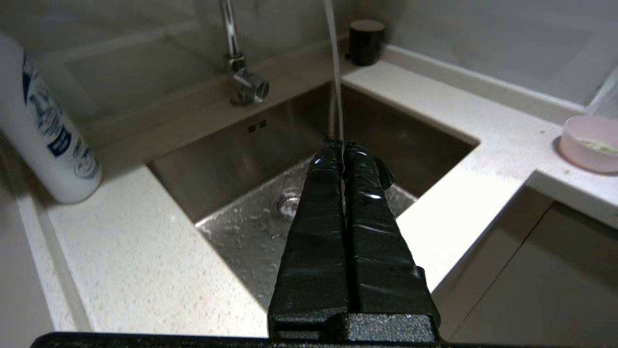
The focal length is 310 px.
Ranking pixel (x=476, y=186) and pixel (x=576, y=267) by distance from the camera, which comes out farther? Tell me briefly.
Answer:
Farther: pixel (x=576, y=267)
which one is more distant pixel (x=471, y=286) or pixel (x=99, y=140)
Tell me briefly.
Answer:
Pixel (x=471, y=286) lies farther out.
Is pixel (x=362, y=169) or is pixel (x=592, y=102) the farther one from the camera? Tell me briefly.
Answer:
I'd go with pixel (x=592, y=102).
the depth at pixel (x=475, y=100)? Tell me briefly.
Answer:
About 69cm from the camera.
